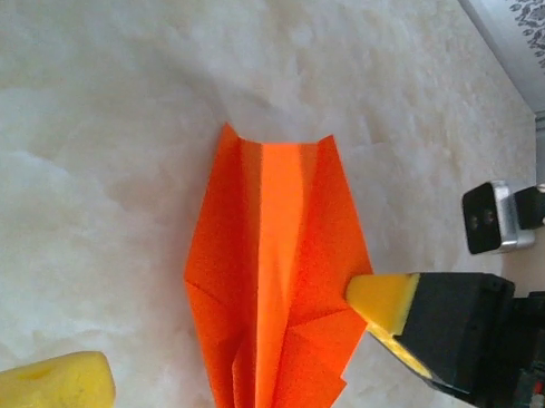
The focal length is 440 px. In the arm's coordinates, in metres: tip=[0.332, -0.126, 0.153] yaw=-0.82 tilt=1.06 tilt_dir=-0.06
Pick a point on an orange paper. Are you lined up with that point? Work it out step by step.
Orange paper: pixel (279, 248)
Going straight down, the gripper lands at: (60, 338)
Gap right in the image ≈ 0.075 m
Gap up in the image ≈ 0.041 m
Image right, in the arm's axes = (cos(yaw), sin(yaw)) = (cos(-0.82), sin(-0.82)) = (0.682, -0.731)
Image up, in the arm's axes = (-sin(yaw), cos(yaw)) = (0.731, 0.682)
Move = gap right × image right + gap up × image up = 0.075 × (0.682, -0.731) + 0.041 × (0.731, 0.682) = (0.081, -0.027) m
New position = tip + move = (0.332, -0.126) + (0.081, -0.027) = (0.413, -0.153) m
Length of the move = √(0.081² + (-0.027)²) = 0.085 m
Lined up (within 0.02 m)? 0.085 ≥ 0.02, so no
